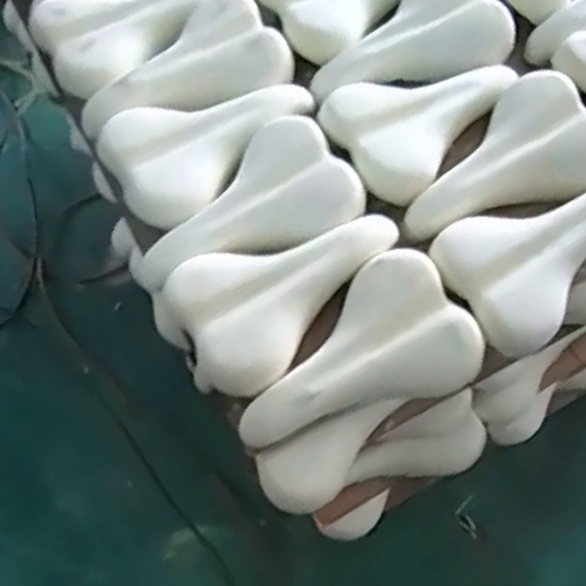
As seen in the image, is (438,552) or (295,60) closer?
(295,60)

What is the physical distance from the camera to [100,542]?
141.4 centimetres

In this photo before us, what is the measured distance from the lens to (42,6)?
1.022 m

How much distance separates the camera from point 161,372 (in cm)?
152.2

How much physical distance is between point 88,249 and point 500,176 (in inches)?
38.74

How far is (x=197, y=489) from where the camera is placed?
4.710ft

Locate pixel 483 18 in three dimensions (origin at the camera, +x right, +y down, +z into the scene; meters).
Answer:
(0.240, -0.347, 0.997)

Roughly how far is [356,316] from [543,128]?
31.8cm

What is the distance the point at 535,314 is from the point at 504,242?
0.289 feet

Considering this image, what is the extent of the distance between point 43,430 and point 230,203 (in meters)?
0.809

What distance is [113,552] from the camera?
140.4cm

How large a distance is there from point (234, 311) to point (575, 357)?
552 millimetres

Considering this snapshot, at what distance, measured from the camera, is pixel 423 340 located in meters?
0.811

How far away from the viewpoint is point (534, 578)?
1325mm

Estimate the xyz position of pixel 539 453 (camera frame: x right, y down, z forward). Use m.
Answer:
(0.440, 0.286, 1.394)

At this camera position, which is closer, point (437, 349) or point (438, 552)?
point (437, 349)

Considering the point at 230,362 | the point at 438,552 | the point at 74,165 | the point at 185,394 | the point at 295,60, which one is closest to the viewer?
the point at 230,362

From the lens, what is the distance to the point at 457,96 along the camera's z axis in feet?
3.123

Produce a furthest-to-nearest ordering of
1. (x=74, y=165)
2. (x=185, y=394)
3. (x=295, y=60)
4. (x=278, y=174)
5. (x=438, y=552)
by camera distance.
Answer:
(x=74, y=165) → (x=185, y=394) → (x=438, y=552) → (x=295, y=60) → (x=278, y=174)

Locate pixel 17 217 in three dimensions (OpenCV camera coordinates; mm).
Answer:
(-575, -158, 1684)

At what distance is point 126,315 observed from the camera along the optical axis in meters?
1.565

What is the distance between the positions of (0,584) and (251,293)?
0.877 m

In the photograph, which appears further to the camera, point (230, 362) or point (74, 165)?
point (74, 165)
